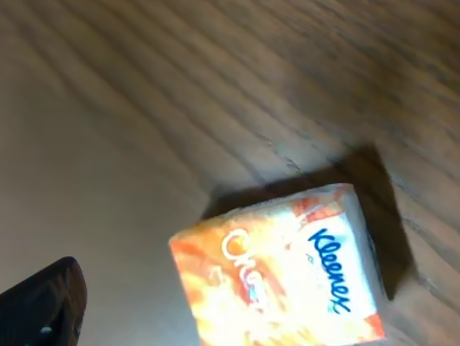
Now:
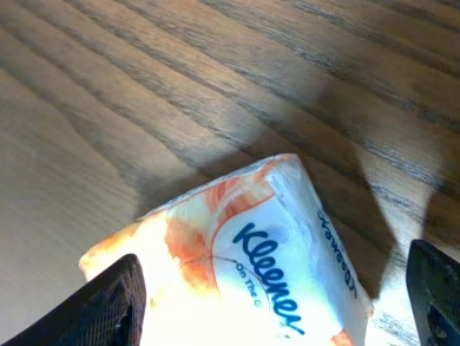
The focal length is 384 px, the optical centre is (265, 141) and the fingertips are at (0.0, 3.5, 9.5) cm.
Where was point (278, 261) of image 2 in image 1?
[339, 257]
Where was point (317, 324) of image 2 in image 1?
[360, 305]
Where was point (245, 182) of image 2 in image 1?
[326, 199]
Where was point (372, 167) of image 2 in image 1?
[405, 204]
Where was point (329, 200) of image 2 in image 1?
[368, 223]
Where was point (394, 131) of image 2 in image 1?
[425, 181]
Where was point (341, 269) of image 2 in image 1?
[376, 273]
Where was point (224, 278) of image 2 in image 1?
[296, 268]
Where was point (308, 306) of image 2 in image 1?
[356, 292]
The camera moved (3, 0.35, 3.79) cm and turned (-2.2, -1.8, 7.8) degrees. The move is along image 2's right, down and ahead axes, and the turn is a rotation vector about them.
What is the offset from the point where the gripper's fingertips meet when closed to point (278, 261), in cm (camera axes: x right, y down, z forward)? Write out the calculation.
In image 1: (339, 257)
Lens distortion: small
With the camera's turn undone = (339, 257) rotated by (2.2, 1.8, -7.8) degrees = (365, 230)
Shift in x = 365 − 278 = 87 px
Pixels from centre = 365 − 265 = 100 px
Depth = (focal length × move right − pixels from centre × move ahead) / shift = (384 × 3 − 100 × 3.79) / 87 = (1152 − 379) / 87 = 773 / 87 = 8.9 cm
Right of the camera = (x − centre x) × depth / focal length = (278 − 265) × 8.9 / 384 = 0.3 cm
Down from the camera = (y − centre y) × depth / focal length = (261 − 141) × 8.9 / 384 = 2.8 cm
Offset = (right, down, depth) − fingertips = (0.3, 2.8, 8.9) − (0.0, 3.5, 9.5) = (0.3, -0.7, -0.6) cm
Between the fingers? yes
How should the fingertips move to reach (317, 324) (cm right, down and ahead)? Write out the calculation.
In image 1: (360, 305)
Lens distortion: small
With the camera's turn undone = (360, 305) rotated by (2.2, 1.8, -7.8) degrees = (392, 274)
Shift in x = 392 − 317 = 75 px
Pixels from centre = 392 − 265 = 127 px
Depth = (focal length × move right − pixels from centre × move ahead) / shift = (384 × 3 − 127 × 3.79) / 75 = (1152 − 481.33) / 75 = 670.67 / 75 = 8.9 cm
Right of the camera = (x − centre x) × depth / focal length = (317 − 265) × 8.9 / 384 = 1.2 cm
Down from the camera = (y − centre y) × depth / focal length = (324 − 141) × 8.9 / 384 = 4.2 cm
Offset = (right, down, depth) − fingertips = (1.2, 4.2, 8.9) − (0.0, 3.5, 9.5) = (1.2, 0.7, -0.6) cm
Between the fingers? yes
